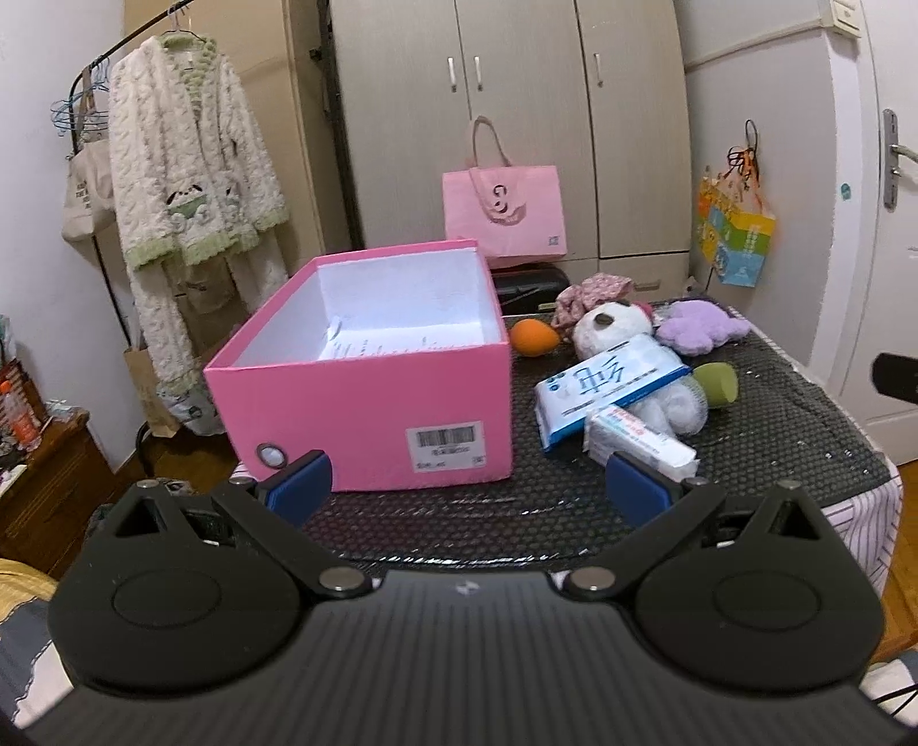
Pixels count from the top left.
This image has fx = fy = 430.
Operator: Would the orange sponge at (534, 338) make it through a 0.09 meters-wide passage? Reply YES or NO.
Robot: YES
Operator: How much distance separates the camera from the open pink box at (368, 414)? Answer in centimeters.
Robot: about 26.5 centimeters
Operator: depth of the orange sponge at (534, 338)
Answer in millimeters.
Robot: about 437 millimeters
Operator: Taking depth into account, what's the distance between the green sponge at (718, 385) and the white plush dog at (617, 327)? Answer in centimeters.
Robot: about 10.8 centimeters
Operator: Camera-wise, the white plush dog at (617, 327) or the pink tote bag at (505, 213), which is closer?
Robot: the white plush dog
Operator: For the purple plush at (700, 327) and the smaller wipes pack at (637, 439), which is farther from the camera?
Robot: the purple plush
